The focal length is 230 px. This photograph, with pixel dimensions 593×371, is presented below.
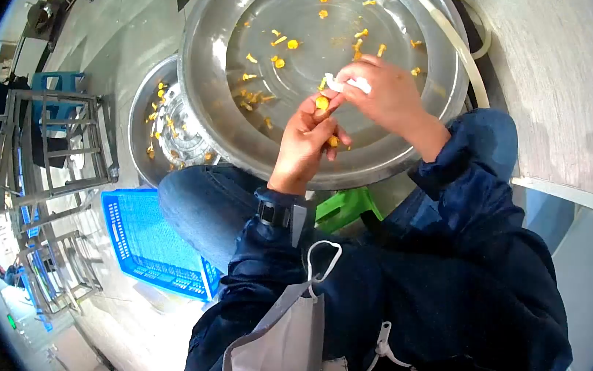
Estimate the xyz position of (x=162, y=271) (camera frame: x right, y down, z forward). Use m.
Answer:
(-0.596, 0.383, 0.817)

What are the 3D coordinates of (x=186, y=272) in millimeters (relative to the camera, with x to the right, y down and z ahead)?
(-460, 368, 814)

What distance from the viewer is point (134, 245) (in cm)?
84.9

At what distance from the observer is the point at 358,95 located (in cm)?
27.8

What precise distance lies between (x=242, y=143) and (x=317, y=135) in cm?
33.3

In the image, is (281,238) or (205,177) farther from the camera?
(205,177)

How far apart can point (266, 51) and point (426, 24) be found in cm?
48.9

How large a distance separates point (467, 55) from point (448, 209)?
39.0cm

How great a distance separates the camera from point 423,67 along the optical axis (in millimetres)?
504

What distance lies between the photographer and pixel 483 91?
1.153 feet

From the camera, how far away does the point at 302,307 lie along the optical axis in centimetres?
18.2

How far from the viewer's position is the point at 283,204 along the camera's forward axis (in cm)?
33.4

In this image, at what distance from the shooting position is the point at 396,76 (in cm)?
23.5

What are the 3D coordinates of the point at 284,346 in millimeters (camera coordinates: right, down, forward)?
(-11, 130, 149)

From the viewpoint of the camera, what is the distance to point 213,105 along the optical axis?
56.7 cm

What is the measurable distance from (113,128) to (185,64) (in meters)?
0.950

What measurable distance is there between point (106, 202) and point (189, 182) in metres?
0.785

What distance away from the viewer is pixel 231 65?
2.000 ft

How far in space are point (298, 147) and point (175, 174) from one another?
0.789 ft
